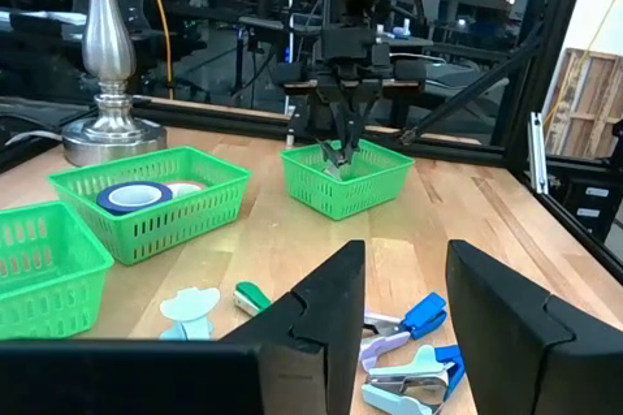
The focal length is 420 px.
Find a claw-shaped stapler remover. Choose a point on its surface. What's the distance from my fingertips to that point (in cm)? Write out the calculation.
Where the fingertips would meet: at (404, 258), depth ≈ 11.0 cm
Claw-shaped stapler remover: at (435, 371), depth ≈ 28.7 cm
Ahead = object depth − fingertip depth = 28.7 − 11.0 = 17.7 cm
Right of the fingertips ≈ 3.8 cm
Down from the fingertips ≈ 10.9 cm
Distance = √(ahead² + right² + down²) = √(17.7² + 3.8² + 10.9²) = 21.1 cm
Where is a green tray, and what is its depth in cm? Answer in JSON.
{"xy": [141, 233], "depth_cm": 36.9}
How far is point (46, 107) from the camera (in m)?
3.075
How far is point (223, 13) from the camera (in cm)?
277.4
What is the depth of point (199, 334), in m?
0.301
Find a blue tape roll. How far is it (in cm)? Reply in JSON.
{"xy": [132, 195], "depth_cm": 40.1}
